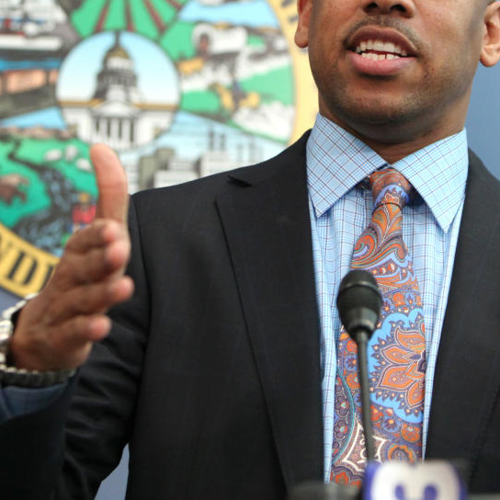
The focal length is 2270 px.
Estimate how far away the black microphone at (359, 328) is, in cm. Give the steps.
Edge pixels: (368, 271), (368, 462)
True span across the line of sight ≈ 12.9 cm
Apparent span = 462 − 271 = 191 px
Depth = focal length × true span ÷ apparent span = 2270 × 12.9 ÷ 191 = 153.3 cm
